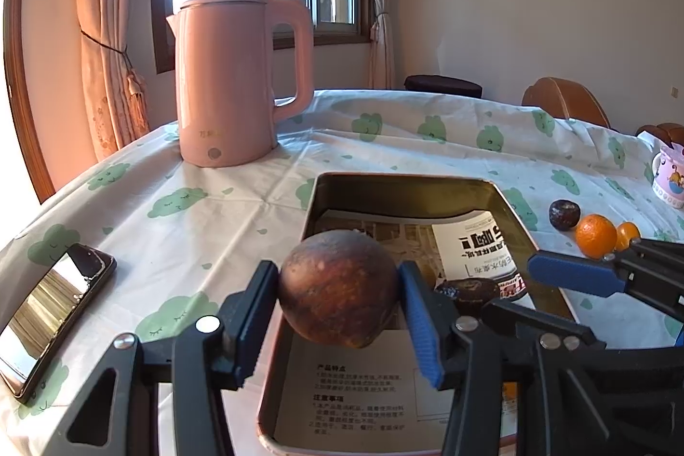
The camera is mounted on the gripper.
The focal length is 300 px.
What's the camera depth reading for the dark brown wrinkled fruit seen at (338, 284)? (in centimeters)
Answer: 9.7 cm
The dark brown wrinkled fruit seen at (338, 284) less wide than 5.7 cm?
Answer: Yes
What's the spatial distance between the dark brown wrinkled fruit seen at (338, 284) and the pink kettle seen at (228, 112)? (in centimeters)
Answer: 29.9 cm
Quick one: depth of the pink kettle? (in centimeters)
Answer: 33.3 cm
